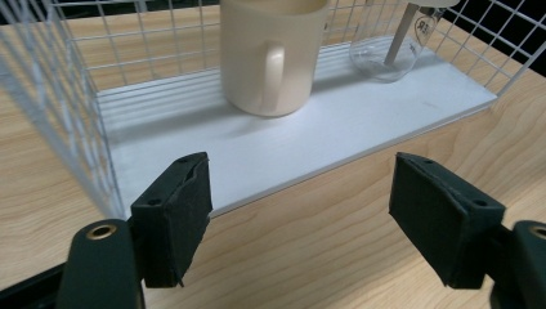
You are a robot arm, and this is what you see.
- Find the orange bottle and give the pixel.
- I can't spot any orange bottle.
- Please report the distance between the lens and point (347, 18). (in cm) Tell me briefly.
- Somewhere near 43.4 centimetres.
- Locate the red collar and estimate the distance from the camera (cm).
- I can't answer that: there isn't a red collar in the photo.
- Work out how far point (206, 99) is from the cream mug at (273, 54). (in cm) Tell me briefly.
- Looks like 9.8 centimetres.
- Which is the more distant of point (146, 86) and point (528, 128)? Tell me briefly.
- Point (528, 128) is further.
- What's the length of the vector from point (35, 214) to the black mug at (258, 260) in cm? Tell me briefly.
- I can't tell, because I don't see any black mug.
